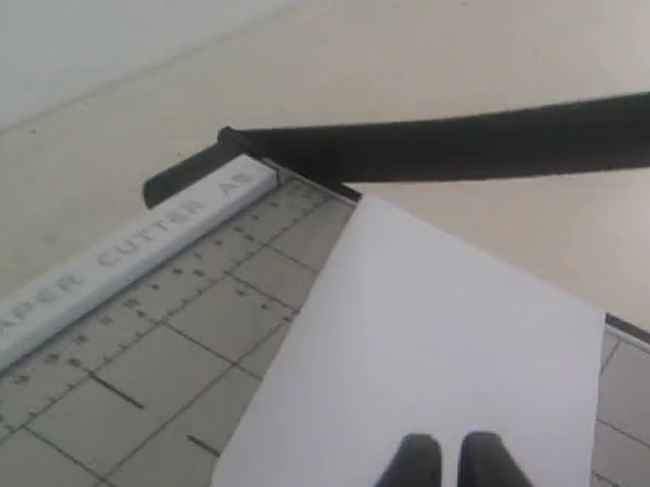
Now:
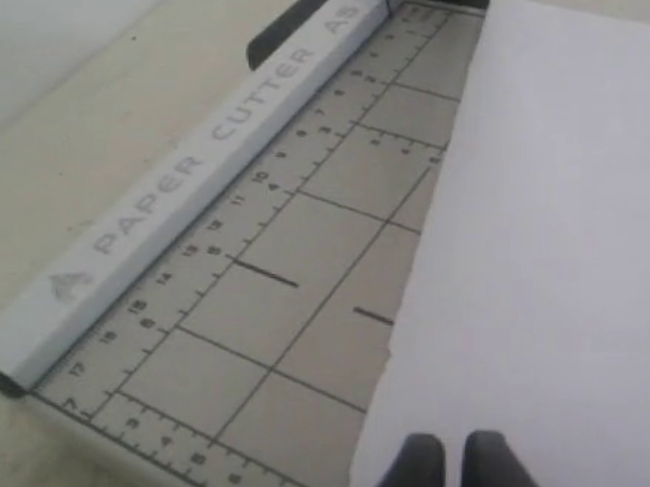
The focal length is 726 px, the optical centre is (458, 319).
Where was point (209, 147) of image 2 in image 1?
[91, 270]
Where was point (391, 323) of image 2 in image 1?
[218, 454]
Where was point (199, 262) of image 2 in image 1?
[57, 371]
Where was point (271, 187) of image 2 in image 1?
[139, 314]
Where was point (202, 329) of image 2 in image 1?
[46, 432]
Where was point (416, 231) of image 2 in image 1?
[258, 377]
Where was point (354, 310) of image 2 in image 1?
[188, 437]
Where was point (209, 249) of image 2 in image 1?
[69, 360]
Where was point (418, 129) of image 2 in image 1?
[279, 290]
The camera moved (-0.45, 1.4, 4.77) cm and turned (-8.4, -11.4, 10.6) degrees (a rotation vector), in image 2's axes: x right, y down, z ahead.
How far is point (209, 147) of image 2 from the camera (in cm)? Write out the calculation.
Same point in image 1: (91, 270)
Lens distortion: small
Corrected for the turn = (91, 270) rotated by (8.4, 11.4, -10.6) degrees = (242, 221)
Parallax in y = 221 - 147 = 74 px
Pixels from centre = 221 - 319 = -98 px
Depth = (focal length * move down - pixels from centre * move ahead) / parallax = (726 * 1.4 - (-98) * 4.77) / 74 = (1016.4 - (-467.46)) / 74 = 1483.86 / 74 = 20.1 cm
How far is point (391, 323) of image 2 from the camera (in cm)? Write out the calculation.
Same point in image 1: (218, 454)
Lens distortion: small
Corrected for the turn = (218, 454) rotated by (8.4, 11.4, -10.6) degrees = (390, 369)
Parallax in y = 369 - 323 = 46 px
Pixels from centre = 369 - 319 = 50 px
Depth = (focal length * move down - pixels from centre * move ahead) / parallax = (726 * 1.4 - 50 * 4.77) / 46 = (1016.4 - 238.5) / 46 = 777.9 / 46 = 16.9 cm
